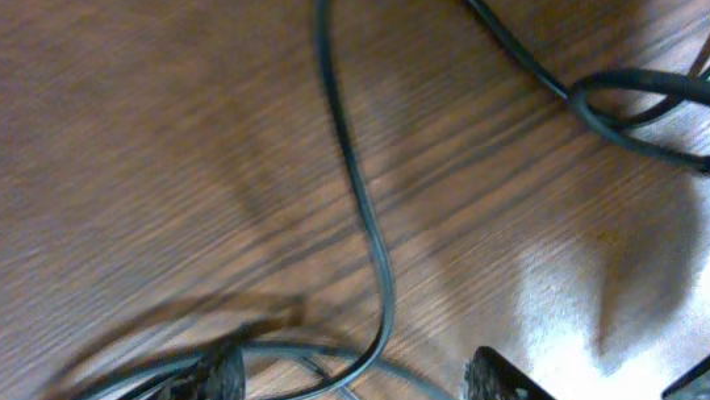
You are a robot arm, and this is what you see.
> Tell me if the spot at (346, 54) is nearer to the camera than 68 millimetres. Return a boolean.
false
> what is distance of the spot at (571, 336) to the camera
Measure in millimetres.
Its depth is about 155 millimetres.
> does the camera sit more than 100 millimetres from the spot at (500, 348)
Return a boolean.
true
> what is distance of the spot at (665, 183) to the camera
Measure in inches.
Roughly 6.0 inches from the viewpoint.
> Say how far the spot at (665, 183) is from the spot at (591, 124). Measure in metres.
They're about 0.042 metres apart.
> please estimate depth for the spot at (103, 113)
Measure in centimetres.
10.9 centimetres, roughly.
